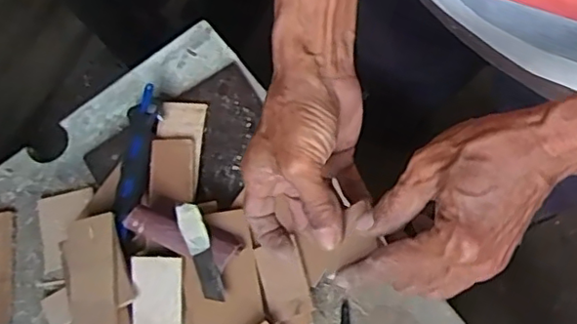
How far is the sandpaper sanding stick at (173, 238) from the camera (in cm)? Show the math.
Edge pixels: (127, 216), (234, 253)
True size ≈ 10.3 cm
Apparent size = √((234 - 127)² + (253 - 216)²) = 113 px
Focal length ≈ 590 px
Depth = focal length · true size / apparent size = 590 · 10.3 / 113 = 53.8 cm
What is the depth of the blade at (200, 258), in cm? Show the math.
Edge pixels: (183, 203), (220, 301)
True size ≈ 9.4 cm
Apparent size = √((220 - 183)² + (301 - 203)²) = 105 px
Depth = focal length · true size / apparent size = 590 · 9.4 / 105 = 52.8 cm
